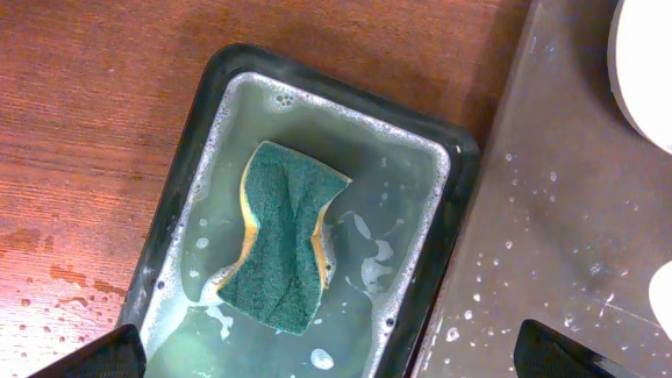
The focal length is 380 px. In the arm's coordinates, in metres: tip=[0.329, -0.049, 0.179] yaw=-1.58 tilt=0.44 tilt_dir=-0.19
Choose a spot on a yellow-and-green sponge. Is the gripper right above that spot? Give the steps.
Yellow-and-green sponge: pixel (286, 234)
Going straight down, the gripper lands at: (314, 255)
Gap right in the image ≈ -0.018 m
Gap up in the image ≈ 0.014 m
Image right, in the arm's axes = (cos(yaw), sin(yaw)) = (cos(-1.58), sin(-1.58)) = (-0.009, -1.000)
Image up, in the arm's axes = (-sin(yaw), cos(yaw)) = (1.000, -0.009)
Move = gap right × image right + gap up × image up = -0.018 × (-0.009, -1.000) + 0.014 × (1.000, -0.009) = (0.014, 0.018) m
New position = tip + move = (0.329, -0.049) + (0.014, 0.018) = (0.343, -0.031) m
Length of the move = √(0.014² + 0.018²) = 0.023 m
Lined up (within 0.02 m)? 0.023 ≥ 0.02, so no
